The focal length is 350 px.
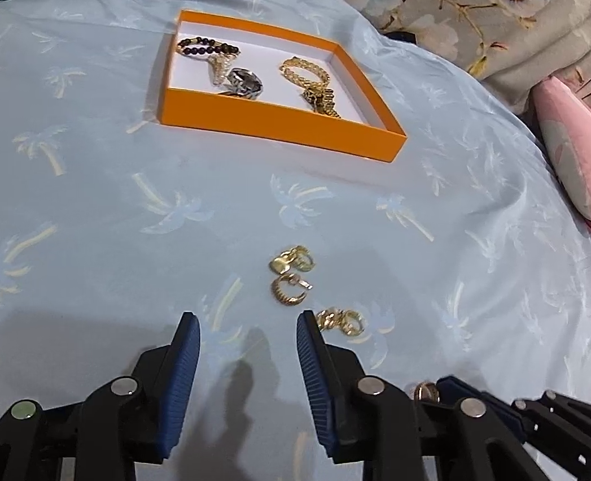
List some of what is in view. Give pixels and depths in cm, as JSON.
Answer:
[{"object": "tray", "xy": [275, 129], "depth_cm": 25.5}]

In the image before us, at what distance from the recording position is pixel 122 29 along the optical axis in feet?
1.02

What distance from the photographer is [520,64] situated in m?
0.56

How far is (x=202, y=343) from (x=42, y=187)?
0.13 meters

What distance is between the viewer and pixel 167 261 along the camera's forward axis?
163 millimetres

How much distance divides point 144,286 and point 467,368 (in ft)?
0.64

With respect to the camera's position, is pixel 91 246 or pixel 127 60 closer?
pixel 91 246

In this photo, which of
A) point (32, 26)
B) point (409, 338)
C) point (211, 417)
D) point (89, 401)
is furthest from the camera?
point (32, 26)

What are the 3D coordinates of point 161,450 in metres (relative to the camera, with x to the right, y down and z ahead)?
(-0.028, 0.047, 0.062)

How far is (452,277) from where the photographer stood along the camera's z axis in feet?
0.79

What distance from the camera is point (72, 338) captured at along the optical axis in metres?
0.12

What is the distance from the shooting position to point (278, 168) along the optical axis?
0.24 meters

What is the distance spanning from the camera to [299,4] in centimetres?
42.5

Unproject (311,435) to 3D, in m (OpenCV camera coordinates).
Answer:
(0.010, 0.086, 0.136)

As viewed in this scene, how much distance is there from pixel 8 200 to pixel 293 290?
168 millimetres

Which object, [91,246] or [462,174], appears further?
[462,174]

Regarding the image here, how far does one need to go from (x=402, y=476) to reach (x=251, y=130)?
0.793ft

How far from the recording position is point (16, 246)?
13.1 centimetres
